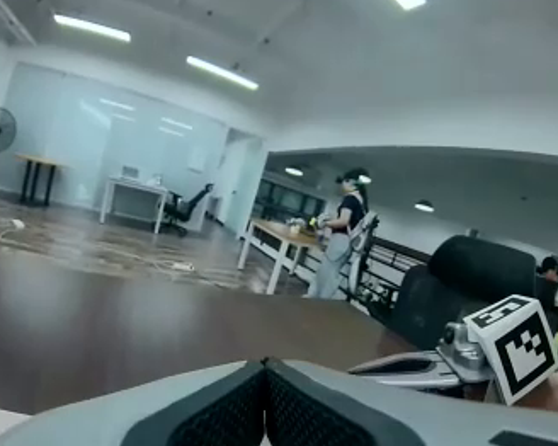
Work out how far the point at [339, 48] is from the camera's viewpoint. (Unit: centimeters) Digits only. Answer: 360
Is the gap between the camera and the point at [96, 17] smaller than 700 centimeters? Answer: yep
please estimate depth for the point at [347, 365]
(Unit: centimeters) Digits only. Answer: 53
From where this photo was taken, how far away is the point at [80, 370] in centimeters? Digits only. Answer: 27
